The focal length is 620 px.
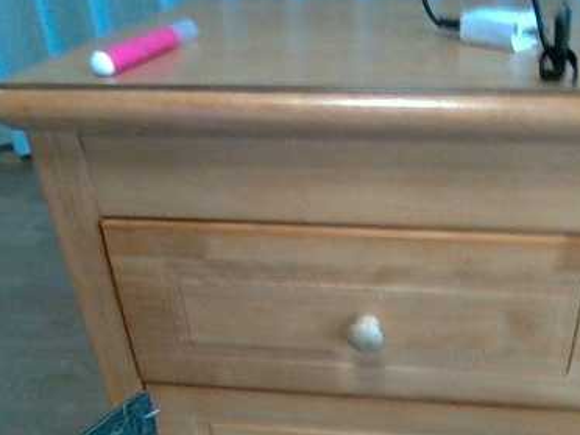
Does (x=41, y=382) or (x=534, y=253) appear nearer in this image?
(x=534, y=253)

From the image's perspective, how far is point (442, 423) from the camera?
0.469 metres

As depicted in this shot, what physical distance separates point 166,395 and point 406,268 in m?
0.234

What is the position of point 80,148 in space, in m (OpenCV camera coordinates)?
(-0.134, -0.043, 0.419)

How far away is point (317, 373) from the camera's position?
0.466 meters

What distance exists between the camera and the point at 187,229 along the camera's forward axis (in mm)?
428

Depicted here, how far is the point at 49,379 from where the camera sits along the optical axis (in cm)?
91.4

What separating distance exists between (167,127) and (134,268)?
0.385 feet

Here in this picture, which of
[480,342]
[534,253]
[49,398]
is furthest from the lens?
[49,398]

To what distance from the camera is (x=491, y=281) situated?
40.0 cm

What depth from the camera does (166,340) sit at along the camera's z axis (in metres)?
0.479

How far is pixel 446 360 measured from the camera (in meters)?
0.437

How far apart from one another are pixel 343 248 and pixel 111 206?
16.1 cm

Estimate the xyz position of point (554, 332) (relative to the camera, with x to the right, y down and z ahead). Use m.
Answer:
(0.183, 0.080, 0.409)

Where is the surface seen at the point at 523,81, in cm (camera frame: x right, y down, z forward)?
(13.5, -7.9, 35.5)

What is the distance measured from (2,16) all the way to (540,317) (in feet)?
5.079

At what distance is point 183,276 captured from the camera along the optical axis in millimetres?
448

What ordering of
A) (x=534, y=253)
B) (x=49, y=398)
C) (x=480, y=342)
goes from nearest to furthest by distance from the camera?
(x=534, y=253) → (x=480, y=342) → (x=49, y=398)

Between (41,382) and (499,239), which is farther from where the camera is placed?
(41,382)

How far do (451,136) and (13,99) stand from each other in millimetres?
267

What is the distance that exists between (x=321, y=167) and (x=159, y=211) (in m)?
0.118

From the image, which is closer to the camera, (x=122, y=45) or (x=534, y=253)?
(x=534, y=253)

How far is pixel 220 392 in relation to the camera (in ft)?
1.635
